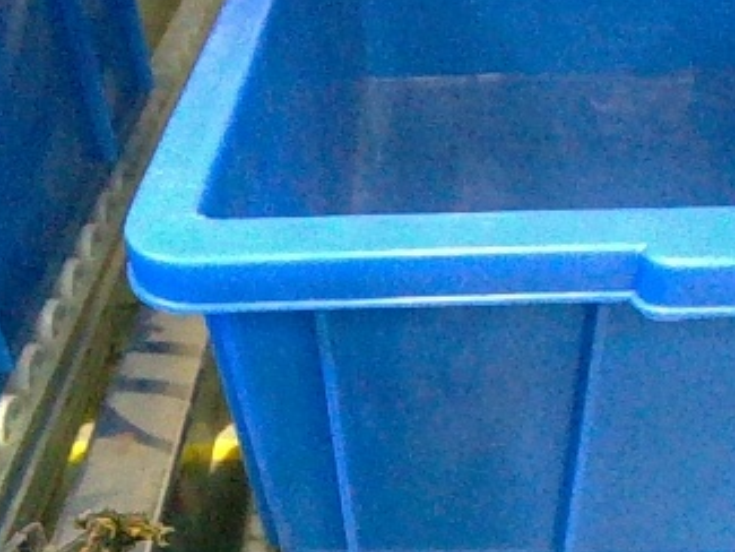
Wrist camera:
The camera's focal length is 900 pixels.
Q: Find the depth of pixel <267, 433>.
A: 248 millimetres
Q: Looking at this photo, what's the depth of pixel <249, 73>?
A: 293 millimetres
Q: Taking pixel <532, 265> as the closer one, how much farther is pixel <453, 360>?
A: 30 millimetres
Q: Pixel <349, 417> is how far from the camera?
A: 241 millimetres
Q: Depth to pixel <729, 451>, please.
A: 239 millimetres
